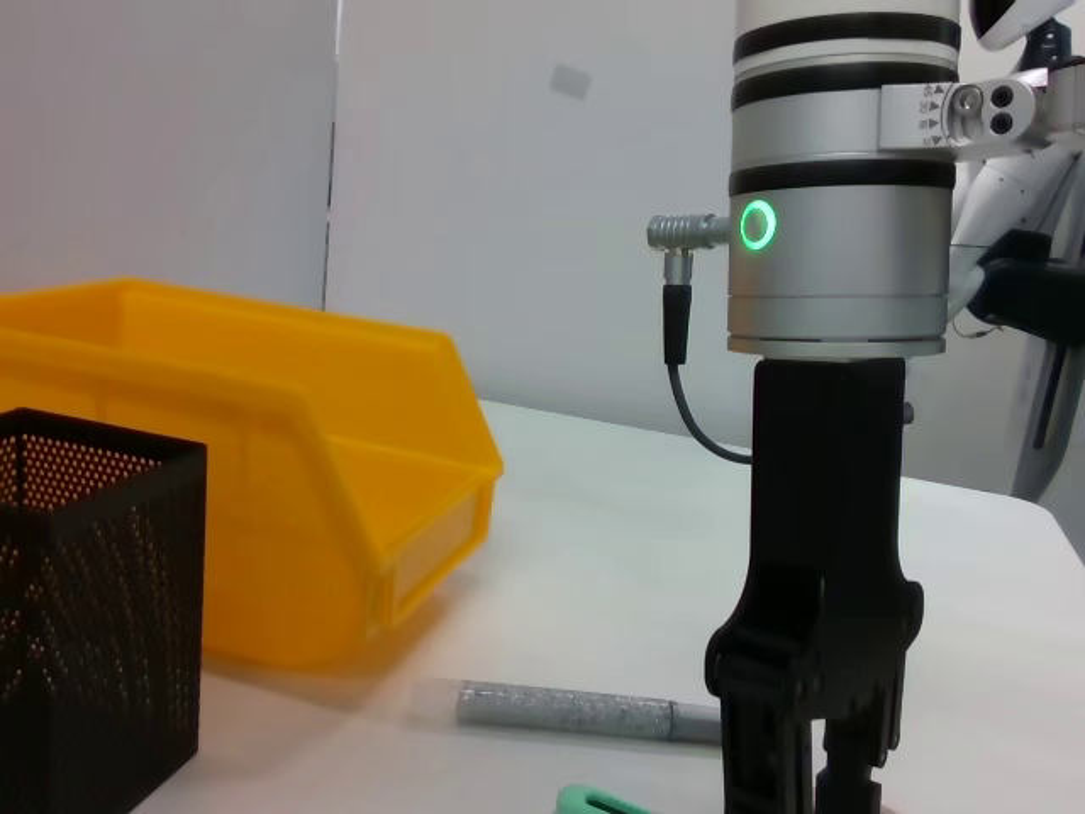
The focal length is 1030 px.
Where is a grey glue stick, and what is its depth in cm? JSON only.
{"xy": [587, 713], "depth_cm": 38.7}
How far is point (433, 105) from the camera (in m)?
0.85
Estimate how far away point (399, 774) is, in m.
0.36
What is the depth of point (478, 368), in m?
0.90
